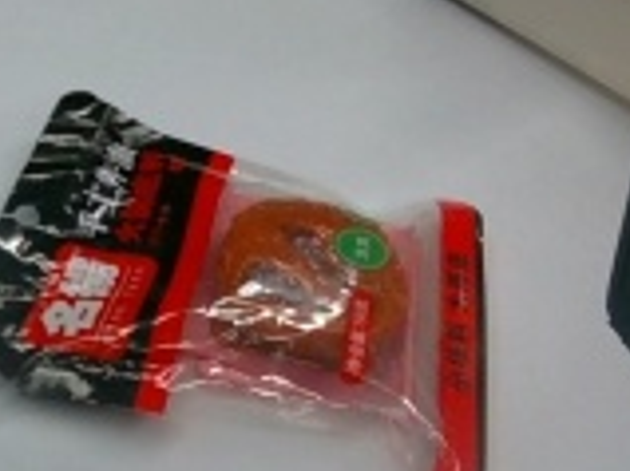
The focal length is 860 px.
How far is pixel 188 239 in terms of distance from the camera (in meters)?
0.272

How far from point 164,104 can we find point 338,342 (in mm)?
138

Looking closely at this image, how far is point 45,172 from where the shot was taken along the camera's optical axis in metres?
0.277

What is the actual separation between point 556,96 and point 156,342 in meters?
0.232

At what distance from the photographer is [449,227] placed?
0.994 ft

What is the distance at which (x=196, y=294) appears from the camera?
256 mm

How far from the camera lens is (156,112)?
33.6cm

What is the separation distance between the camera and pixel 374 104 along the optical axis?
366 millimetres

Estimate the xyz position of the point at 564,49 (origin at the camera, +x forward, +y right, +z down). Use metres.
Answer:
(0.398, 0.109, -0.083)

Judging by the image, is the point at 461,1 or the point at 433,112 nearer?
the point at 433,112

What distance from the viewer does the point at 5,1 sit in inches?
14.53

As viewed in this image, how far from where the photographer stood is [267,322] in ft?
0.832

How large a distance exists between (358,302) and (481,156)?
0.391 feet

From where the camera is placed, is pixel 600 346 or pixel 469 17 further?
pixel 469 17

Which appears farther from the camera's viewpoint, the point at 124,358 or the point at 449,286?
the point at 449,286

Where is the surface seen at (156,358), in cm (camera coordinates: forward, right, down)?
(24.2, -4.5, 3.5)

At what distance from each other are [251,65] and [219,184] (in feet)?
0.305

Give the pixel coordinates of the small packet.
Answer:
[243, 294]
